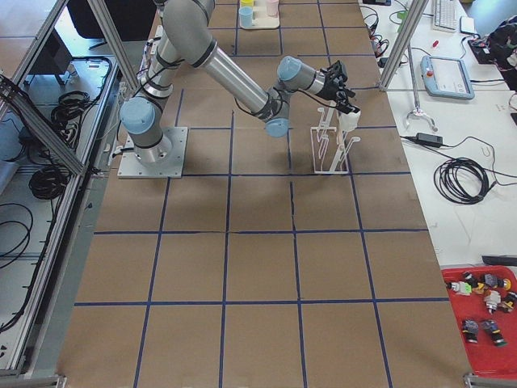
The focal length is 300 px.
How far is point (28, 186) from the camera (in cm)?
190.0
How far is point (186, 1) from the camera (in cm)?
74.0
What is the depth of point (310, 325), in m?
0.910
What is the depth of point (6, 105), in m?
1.399
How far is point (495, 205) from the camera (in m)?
1.186
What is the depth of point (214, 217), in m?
1.090
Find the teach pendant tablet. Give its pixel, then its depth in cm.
(442, 77), 151.8 cm
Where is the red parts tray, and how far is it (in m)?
(484, 297), 1.000 m
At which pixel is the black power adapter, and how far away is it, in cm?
(434, 140), 133.2 cm
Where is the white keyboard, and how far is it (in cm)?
(446, 17), 176.3 cm
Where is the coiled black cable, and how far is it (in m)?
(447, 186), 1.227 m
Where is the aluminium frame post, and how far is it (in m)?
(414, 16), 1.100 m
